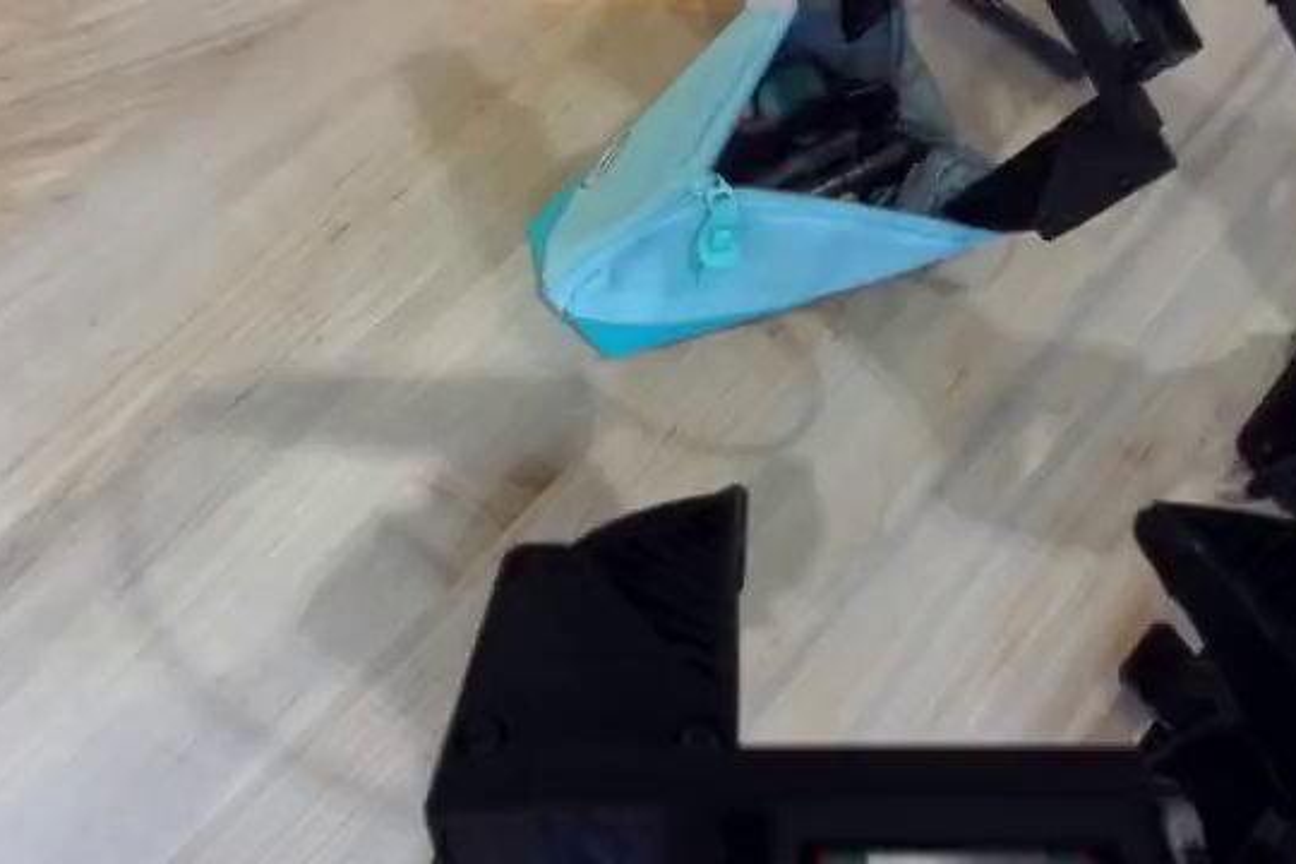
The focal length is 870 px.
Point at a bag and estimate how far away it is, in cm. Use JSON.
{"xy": [687, 250], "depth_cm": 37.7}
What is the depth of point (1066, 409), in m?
0.526
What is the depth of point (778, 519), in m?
0.453
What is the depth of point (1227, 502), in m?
0.574
